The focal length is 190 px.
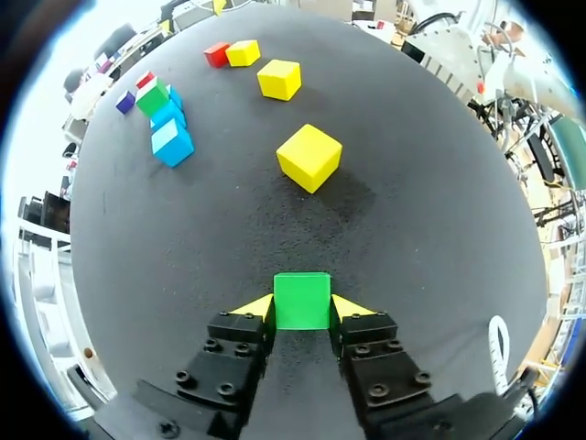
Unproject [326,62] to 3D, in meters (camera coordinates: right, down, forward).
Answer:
(0.030, -0.197, 0.173)

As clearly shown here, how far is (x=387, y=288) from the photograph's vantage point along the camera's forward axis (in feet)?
0.39

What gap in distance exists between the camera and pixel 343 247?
0.13 meters

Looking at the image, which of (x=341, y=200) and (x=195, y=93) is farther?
(x=195, y=93)

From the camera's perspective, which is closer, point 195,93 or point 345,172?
point 345,172

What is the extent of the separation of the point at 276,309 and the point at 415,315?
10.1 centimetres

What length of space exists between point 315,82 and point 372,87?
0.202ft

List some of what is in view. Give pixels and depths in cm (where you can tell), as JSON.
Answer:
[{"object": "yellow cube", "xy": [309, 158], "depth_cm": 11.3}, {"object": "red cube", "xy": [217, 54]}, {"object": "tabletop", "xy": [439, 229], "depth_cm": 12.5}, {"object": "green cube", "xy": [302, 301], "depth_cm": 9.3}]

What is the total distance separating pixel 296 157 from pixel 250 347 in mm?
106

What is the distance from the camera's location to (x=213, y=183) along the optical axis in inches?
5.76

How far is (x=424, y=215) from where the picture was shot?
0.421 feet

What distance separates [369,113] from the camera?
151 mm

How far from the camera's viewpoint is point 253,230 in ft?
0.45

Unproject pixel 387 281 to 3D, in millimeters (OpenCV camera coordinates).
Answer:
(60, 40, 121)

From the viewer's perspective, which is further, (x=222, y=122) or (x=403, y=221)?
(x=222, y=122)

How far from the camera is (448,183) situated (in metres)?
0.13

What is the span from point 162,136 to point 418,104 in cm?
26.1

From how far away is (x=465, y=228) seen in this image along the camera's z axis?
122mm
